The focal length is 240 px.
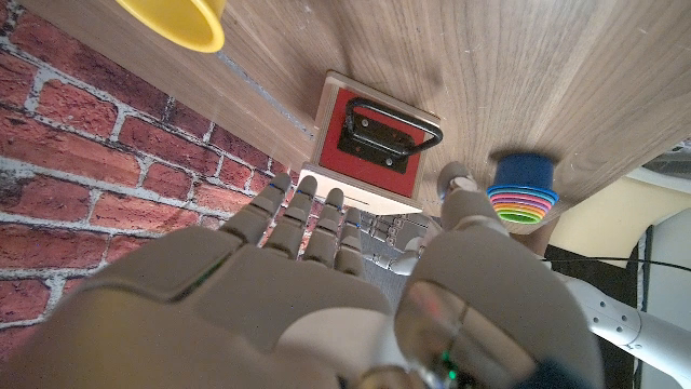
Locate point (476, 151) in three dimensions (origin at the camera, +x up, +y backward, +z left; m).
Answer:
(0.068, -0.345, -0.182)

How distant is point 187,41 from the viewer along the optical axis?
0.209 metres

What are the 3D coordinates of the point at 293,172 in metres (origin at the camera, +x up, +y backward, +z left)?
(0.097, -0.824, 0.195)

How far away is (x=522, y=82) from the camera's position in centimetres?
21.0

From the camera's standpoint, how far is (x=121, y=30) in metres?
0.312

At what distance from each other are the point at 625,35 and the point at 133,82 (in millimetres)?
640

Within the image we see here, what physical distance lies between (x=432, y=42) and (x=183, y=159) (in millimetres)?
542

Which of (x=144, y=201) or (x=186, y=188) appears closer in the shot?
(x=144, y=201)

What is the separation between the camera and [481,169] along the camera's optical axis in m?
0.395

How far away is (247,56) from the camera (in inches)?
11.28

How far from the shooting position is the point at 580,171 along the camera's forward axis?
1.045 feet

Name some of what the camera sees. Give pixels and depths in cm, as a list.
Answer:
- yellow cup [173,22]: 20.2 cm

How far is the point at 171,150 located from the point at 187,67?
8.52 inches

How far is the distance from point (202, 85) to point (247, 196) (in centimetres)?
32.8

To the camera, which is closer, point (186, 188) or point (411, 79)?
point (411, 79)

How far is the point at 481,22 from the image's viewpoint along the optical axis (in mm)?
171

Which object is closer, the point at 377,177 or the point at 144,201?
the point at 377,177

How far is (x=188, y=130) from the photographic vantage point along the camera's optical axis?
524mm
